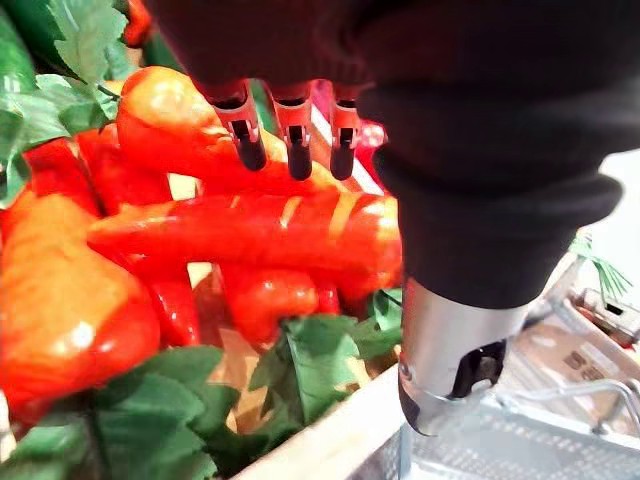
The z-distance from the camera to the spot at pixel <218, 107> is 0.111 m.
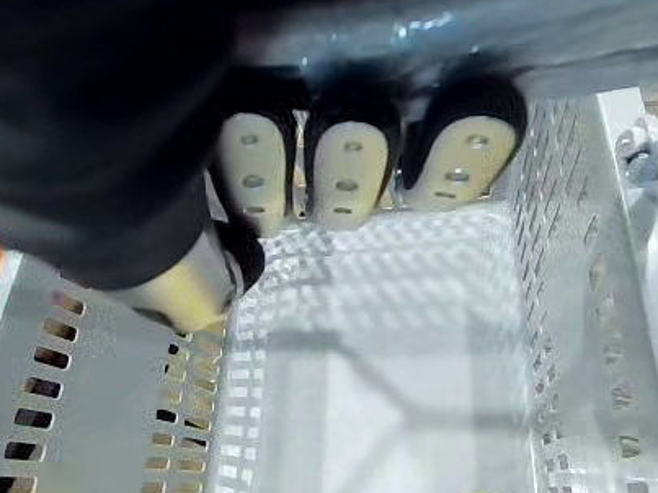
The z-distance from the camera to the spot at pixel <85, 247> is 0.069 m.
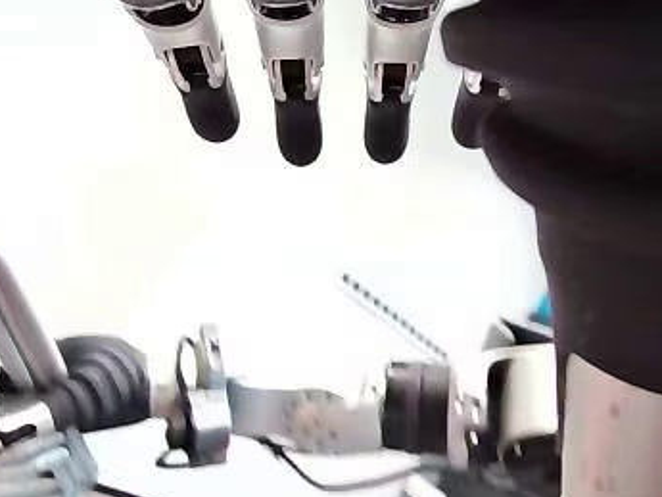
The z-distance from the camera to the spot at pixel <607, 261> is 0.077 m.
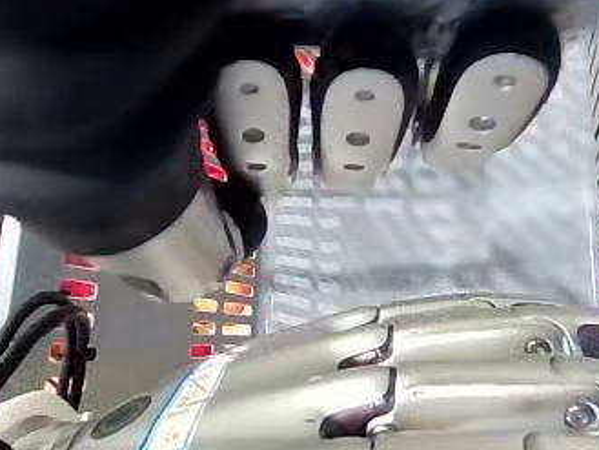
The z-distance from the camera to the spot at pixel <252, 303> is 0.396 m.
